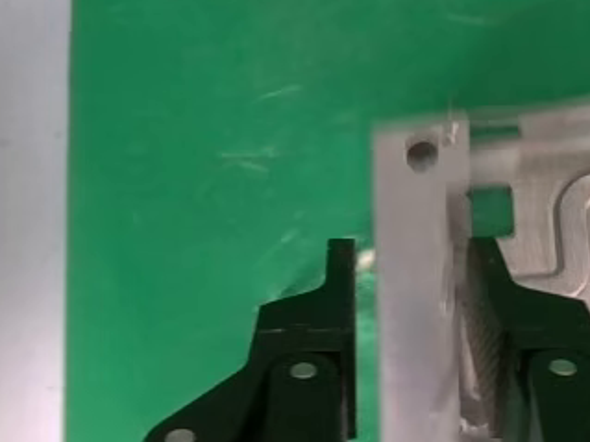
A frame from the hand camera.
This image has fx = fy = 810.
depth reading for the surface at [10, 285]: 436 mm.
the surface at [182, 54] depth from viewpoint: 276 mm.
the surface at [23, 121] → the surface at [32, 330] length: 120 mm.
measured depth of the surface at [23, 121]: 462 mm.
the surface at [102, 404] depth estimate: 256 mm.
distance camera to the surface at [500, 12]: 231 mm.
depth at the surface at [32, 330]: 421 mm.
